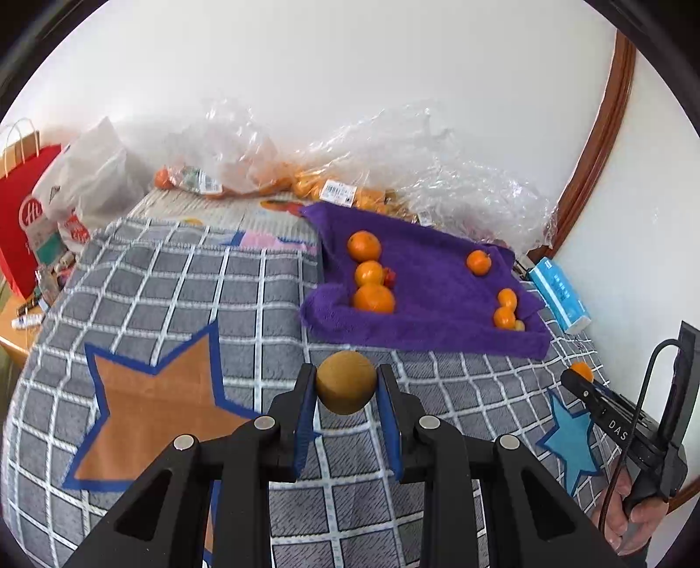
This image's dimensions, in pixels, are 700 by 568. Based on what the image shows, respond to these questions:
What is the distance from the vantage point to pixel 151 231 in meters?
0.256

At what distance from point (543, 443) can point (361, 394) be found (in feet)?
0.843

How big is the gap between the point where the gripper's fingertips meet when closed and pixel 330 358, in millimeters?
21

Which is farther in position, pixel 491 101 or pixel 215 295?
pixel 491 101

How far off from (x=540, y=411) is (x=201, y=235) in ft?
1.513

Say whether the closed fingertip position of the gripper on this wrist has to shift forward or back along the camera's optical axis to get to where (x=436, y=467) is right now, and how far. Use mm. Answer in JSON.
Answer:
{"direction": "back", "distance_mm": 74}

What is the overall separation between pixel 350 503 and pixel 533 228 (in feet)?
2.144

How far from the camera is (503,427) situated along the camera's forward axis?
0.216 m

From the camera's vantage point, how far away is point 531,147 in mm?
453

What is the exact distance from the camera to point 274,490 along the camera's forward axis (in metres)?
0.133

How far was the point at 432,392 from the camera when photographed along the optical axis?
23.0cm

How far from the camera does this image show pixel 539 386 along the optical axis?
0.273 m

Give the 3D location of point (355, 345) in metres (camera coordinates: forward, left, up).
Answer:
(0.240, -0.009, -0.038)

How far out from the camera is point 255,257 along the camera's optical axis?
0.284 meters

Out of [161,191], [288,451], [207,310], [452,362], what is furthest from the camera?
[161,191]

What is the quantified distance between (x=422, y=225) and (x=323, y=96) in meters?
0.296

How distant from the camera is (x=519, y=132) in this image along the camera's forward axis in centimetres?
42.9

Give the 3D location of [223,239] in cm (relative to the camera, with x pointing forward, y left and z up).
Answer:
(29.1, 14.6, 7.7)

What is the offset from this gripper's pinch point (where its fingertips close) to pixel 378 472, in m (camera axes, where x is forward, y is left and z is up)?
(0.030, -0.023, -0.082)

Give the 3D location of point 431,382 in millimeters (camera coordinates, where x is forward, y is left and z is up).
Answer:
(237, -80, -74)

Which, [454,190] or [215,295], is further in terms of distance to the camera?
[454,190]

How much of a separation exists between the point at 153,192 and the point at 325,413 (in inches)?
16.52

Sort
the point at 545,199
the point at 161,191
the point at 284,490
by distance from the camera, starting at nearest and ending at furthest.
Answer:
the point at 284,490
the point at 161,191
the point at 545,199

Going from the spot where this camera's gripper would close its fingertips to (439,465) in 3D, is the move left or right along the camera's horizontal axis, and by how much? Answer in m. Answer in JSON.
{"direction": "right", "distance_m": 0.024}

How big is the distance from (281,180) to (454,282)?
1.059 feet

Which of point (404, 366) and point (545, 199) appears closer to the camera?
point (404, 366)

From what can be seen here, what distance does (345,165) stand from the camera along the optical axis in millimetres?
409
